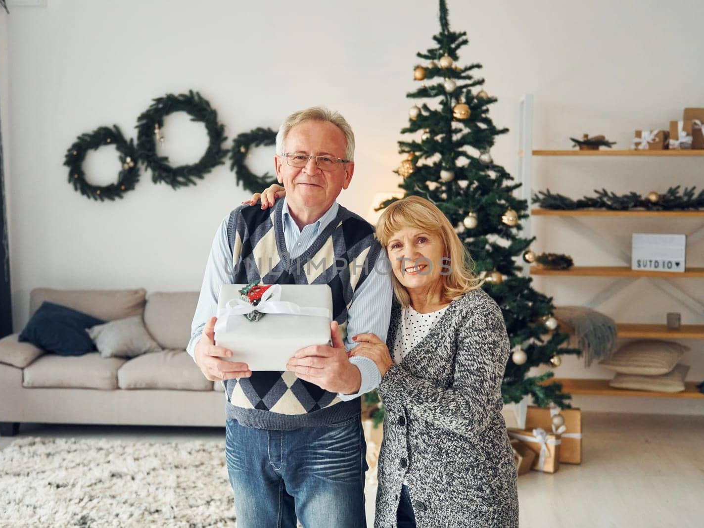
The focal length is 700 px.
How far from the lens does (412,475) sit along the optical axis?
1.58 meters

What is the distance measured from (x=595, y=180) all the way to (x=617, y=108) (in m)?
0.48

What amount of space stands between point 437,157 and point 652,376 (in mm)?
1902

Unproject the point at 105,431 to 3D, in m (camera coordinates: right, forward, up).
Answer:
(-1.48, 4.15, -1.01)

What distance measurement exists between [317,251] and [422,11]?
11.5 ft

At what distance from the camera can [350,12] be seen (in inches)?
181

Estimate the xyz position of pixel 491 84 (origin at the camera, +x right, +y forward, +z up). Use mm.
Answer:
(904, 4553, 1169)

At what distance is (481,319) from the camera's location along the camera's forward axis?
1.53m

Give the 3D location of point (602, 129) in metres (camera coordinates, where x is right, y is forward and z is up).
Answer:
(1.62, 4.54, 0.87)

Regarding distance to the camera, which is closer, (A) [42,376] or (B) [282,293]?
(B) [282,293]

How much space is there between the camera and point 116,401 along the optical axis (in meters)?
3.98

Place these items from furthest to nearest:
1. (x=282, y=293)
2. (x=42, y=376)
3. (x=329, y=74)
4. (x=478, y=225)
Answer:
(x=329, y=74) > (x=42, y=376) > (x=478, y=225) > (x=282, y=293)

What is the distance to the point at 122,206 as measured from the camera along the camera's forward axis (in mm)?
4774

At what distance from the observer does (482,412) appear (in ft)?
4.91

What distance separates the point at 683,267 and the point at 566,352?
3.70ft

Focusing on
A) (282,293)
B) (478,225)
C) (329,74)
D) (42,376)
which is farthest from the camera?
(329,74)

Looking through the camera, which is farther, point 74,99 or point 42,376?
point 74,99

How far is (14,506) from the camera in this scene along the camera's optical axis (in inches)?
120

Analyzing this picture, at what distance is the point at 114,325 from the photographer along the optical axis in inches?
168

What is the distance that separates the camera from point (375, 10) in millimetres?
4591

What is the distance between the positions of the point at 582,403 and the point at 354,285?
363 cm

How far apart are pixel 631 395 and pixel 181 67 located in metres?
3.57

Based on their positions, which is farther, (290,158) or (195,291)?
(195,291)
